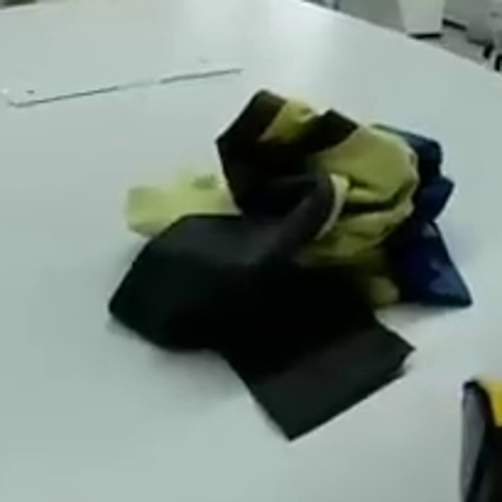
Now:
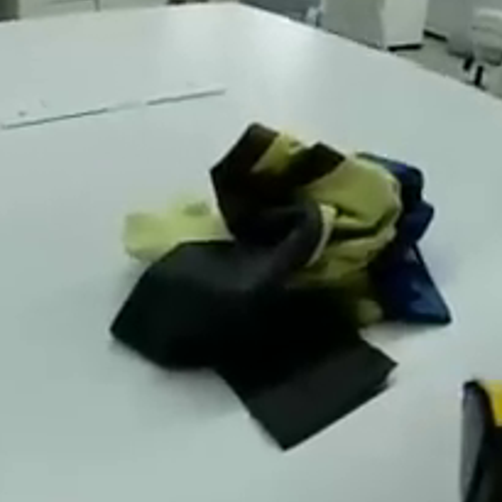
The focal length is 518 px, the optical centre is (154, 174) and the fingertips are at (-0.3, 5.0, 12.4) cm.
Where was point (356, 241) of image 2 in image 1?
[370, 215]
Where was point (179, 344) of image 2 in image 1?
[179, 320]
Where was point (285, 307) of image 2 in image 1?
[293, 283]
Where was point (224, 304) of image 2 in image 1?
[228, 278]
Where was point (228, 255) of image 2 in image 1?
[235, 229]
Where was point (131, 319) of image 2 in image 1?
[129, 296]
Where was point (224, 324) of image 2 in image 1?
[226, 299]
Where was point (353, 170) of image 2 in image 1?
[368, 139]
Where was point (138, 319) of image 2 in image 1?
[136, 295]
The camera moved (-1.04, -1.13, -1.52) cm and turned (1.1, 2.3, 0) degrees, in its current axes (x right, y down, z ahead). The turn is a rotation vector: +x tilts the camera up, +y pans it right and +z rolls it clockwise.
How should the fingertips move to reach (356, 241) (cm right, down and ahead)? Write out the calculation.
Match in image 1: (370, 215)
Lens distortion: large, but it mostly cancels out here
With the camera's turn undone = (370, 215) rotated by (-1.1, -2.3, 0) degrees = (346, 224)
Shift in y = 224 - 241 = -17 px
Pixels from centre = 224 - 174 = 50 px
Depth = (focal length * move down - pixels from centre * move ahead) / shift = (518 * (-1.13) - 50 * (-1.52)) / (-17) = (-585.34 - (-76)) / (-17) = -509.34 / (-17) = 30.0 cm
Right of the camera: about 12.4 cm
Down from the camera: about 4.1 cm
Offset = (right, down, depth) - fingertips = (12.4, 4.1, 30.0) - (-0.3, 5.0, 12.4) = (12.7, -0.9, 17.6) cm
Between the fingers? no
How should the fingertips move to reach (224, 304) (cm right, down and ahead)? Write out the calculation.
Match in image 1: (228, 278)
Lens distortion: small
With the camera's turn undone = (228, 278) rotated by (-1.1, -2.3, 0) degrees = (207, 288)
Shift in x = 207 - 224 = -17 px
Pixels from centre = 207 - 154 = 53 px
Depth = (focal length * move right - pixels from centre * move ahead) / shift = (518 * (-1.04) - 53 * (-1.52)) / (-17) = (-538.72 - (-80.56)) / (-17) = -458.16 / (-17) = 27.0 cm
Right of the camera: about 3.7 cm
Down from the camera: about 6.9 cm
Offset = (right, down, depth) - fingertips = (3.7, 6.9, 27.0) - (-0.3, 5.0, 12.4) = (4.0, 1.9, 14.6) cm
Between the fingers? no
